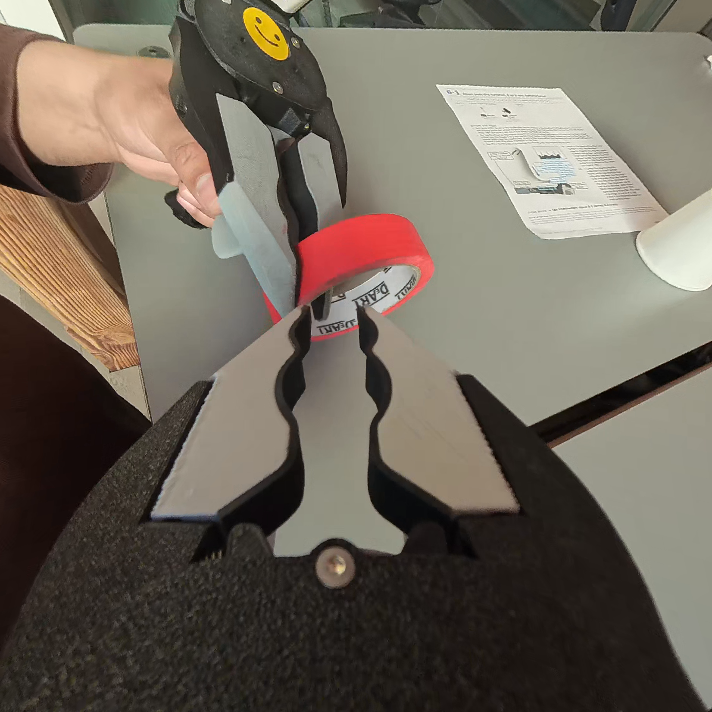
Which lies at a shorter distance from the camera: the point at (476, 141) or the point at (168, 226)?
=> The point at (168, 226)
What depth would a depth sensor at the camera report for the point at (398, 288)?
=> 228 mm
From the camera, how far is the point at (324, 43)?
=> 453 mm
